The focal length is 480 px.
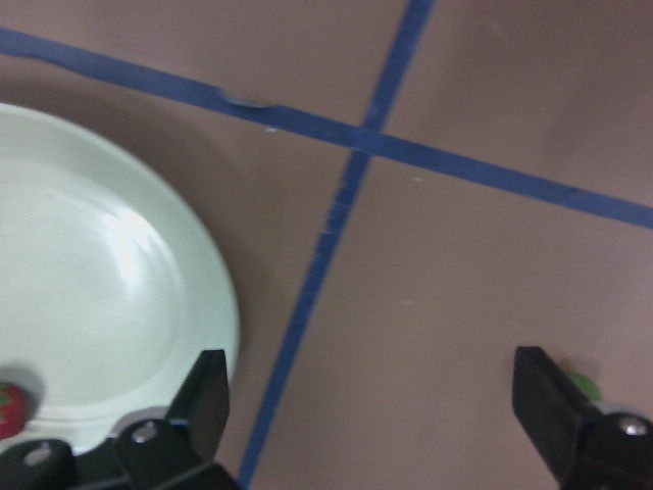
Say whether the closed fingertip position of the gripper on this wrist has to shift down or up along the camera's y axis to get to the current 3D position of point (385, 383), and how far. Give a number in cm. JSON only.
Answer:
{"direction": "down", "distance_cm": 3.9}

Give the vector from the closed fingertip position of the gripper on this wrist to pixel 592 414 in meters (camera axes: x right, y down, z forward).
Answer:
(0.047, 0.000, -0.051)

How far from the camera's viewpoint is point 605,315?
0.815 feet

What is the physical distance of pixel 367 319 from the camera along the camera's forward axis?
0.244 m

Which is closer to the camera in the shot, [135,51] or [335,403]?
[135,51]

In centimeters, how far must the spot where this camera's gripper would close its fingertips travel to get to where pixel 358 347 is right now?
9.4

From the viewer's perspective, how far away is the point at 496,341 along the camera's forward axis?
253mm

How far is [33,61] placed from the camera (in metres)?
0.183

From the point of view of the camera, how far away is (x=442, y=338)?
251 mm

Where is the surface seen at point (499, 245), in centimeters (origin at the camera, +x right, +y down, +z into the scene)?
(7.8, 0.1, 22.7)

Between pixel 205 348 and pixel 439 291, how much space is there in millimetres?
117

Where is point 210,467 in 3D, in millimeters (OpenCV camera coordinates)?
(-21, 38, 81)

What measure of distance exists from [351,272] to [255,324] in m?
0.057

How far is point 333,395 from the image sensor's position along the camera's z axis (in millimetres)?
267

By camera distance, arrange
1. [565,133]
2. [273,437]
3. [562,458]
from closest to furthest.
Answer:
[562,458] → [565,133] → [273,437]

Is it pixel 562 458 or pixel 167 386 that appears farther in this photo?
pixel 167 386

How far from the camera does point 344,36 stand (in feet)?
0.602

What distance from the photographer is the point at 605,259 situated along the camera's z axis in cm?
23.3

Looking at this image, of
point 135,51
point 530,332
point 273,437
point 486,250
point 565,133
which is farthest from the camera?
point 273,437

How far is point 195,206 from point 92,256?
0.170 feet

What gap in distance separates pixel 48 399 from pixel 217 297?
120mm

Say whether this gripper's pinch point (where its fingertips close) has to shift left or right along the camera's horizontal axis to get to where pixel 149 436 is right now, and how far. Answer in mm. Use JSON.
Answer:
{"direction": "left", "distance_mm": 49}

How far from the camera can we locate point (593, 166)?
211mm

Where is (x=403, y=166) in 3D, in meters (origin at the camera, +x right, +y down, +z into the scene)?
(0.030, -0.033, 0.208)

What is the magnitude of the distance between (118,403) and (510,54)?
0.819ft

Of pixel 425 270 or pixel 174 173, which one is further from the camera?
pixel 425 270

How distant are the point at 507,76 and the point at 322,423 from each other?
0.206m
